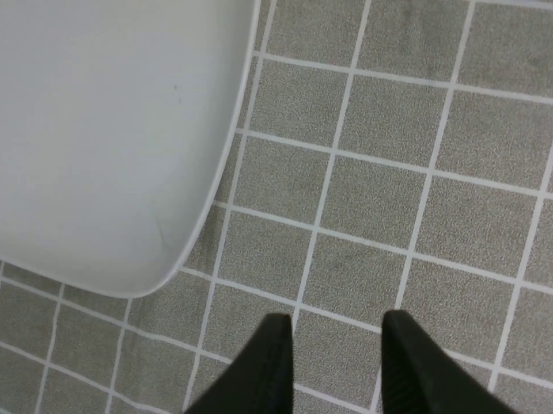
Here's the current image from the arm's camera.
The depth of the point at (336, 247) is 25.4 centimeters.
The depth at the point at (202, 303) is 28.2 centimeters.
In this photo, of the point at (351, 39) and the point at (552, 19), the one closer to the camera is the point at (552, 19).
Comparing the point at (148, 202) with the point at (388, 182), the object at greater depth is the point at (148, 202).
The Euclidean distance from the point at (148, 202) to the point at (351, 39) measures 13.7 centimeters.
